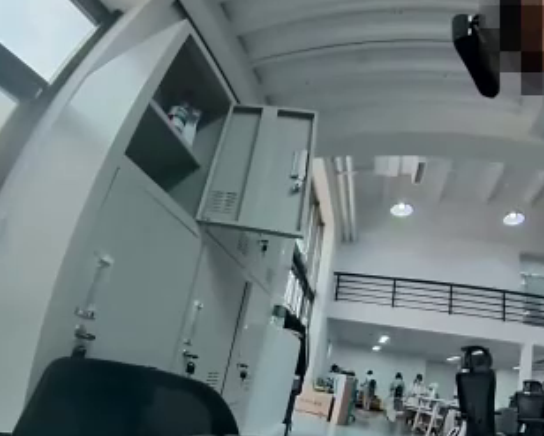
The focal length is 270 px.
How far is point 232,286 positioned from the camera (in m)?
0.811

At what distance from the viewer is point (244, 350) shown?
0.870 m

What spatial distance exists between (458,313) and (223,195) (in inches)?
284.54

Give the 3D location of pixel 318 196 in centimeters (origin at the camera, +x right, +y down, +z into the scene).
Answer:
(105.3, -49.2, 632.8)

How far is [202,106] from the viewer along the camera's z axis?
878 millimetres

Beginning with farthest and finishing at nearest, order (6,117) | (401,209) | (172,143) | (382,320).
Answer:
(401,209) → (382,320) → (6,117) → (172,143)

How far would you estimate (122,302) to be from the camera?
40.5cm

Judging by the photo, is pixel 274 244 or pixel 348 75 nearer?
pixel 274 244

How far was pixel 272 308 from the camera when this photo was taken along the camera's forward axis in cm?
121.2

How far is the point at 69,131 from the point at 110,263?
413mm

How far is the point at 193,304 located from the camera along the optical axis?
0.604 m

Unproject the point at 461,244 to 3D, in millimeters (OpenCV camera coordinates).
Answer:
(4728, 377, 6264)

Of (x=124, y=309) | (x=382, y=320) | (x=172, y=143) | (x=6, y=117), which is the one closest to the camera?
(x=124, y=309)

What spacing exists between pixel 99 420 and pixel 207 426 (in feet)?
0.606

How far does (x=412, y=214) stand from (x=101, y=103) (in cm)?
757.8

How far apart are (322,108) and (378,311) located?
5.599 meters

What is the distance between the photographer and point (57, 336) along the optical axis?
28.1 cm

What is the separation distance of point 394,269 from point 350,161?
110.85 inches

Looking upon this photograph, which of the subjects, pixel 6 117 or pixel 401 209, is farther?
pixel 401 209

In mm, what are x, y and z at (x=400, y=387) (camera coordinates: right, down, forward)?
(3175, 3677, 5219)

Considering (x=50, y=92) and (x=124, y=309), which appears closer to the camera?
(x=124, y=309)

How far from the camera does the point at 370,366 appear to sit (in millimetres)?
5791

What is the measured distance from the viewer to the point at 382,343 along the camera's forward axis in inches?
236.16
